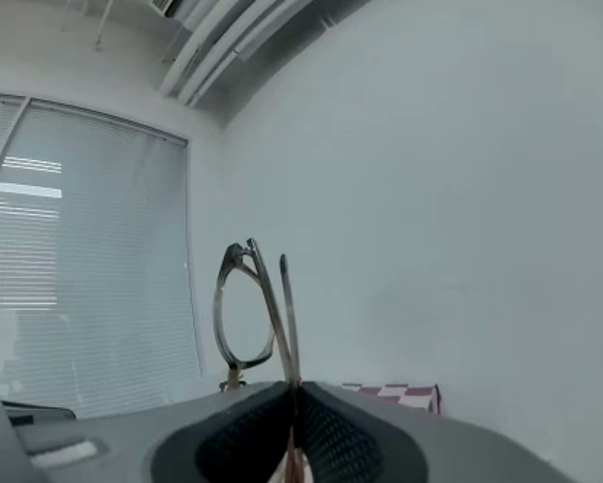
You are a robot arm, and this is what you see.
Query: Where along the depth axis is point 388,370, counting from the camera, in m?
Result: approx. 0.661 m
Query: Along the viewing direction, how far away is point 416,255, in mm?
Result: approx. 684 mm
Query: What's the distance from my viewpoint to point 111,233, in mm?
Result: approx. 884 mm
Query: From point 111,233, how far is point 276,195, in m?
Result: approx. 0.866 m
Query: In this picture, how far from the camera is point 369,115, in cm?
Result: approx. 87.5 cm
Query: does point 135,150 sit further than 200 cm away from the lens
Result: no
